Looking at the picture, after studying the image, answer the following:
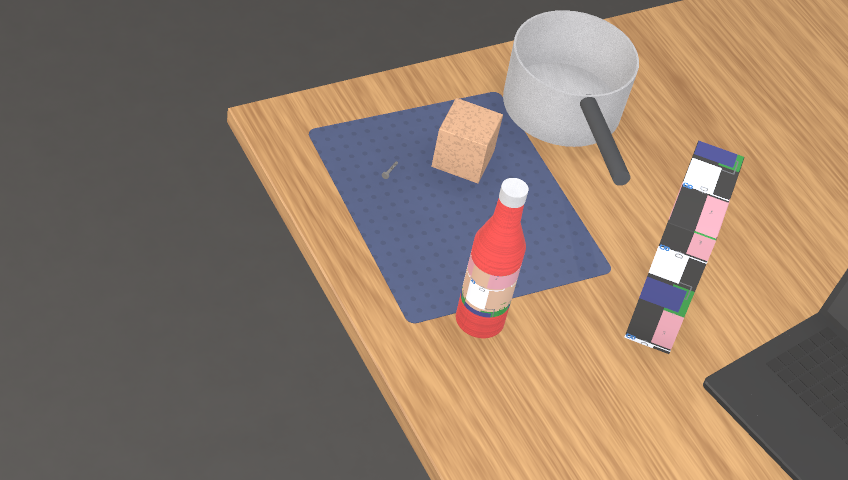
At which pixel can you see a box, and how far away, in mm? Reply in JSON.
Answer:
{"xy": [685, 246], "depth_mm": 1836}

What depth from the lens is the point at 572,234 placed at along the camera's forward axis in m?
2.077

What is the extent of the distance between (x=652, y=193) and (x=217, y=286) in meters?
1.172

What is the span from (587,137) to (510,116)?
0.110m

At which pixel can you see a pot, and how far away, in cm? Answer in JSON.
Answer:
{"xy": [574, 68], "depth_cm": 228.4}

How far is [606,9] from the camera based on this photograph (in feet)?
12.456

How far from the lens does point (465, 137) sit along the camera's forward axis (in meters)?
2.066

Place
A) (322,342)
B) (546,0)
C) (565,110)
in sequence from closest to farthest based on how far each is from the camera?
(565,110) → (322,342) → (546,0)

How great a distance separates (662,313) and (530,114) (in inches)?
14.85

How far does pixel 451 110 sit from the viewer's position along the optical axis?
6.874 ft

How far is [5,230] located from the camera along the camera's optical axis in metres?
3.099

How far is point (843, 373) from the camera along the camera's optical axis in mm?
1972

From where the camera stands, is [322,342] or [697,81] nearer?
[697,81]

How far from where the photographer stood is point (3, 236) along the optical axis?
3089mm

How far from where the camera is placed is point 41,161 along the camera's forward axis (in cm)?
322.9

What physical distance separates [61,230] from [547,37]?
49.40 inches

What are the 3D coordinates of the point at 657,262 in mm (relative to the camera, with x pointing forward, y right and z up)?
(1869, 268, -26)

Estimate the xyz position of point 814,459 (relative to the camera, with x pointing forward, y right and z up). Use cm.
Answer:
(187.9, 45.1, -25.3)

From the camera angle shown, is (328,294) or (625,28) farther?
(625,28)
